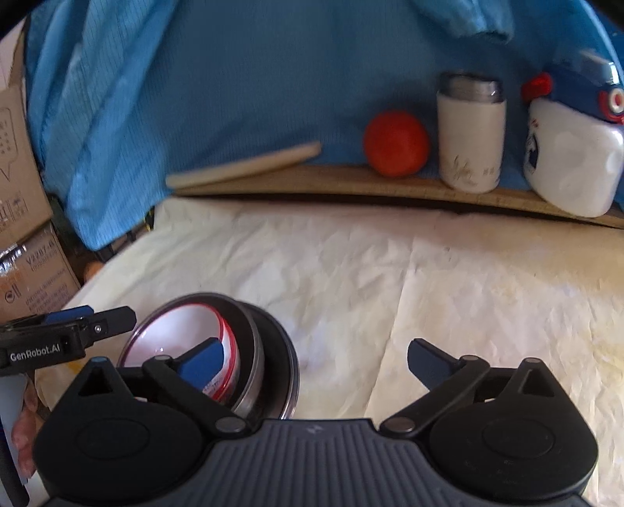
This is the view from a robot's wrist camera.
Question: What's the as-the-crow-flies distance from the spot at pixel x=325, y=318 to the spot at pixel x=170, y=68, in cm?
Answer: 37.6 centimetres

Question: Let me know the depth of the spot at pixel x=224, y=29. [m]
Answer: 0.256 metres

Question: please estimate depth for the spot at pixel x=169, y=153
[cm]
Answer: 37.1 centimetres

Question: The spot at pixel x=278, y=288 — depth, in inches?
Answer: 11.7 inches

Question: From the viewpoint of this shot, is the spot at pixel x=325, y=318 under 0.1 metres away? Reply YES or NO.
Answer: NO

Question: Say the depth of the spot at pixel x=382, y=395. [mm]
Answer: 193 millimetres

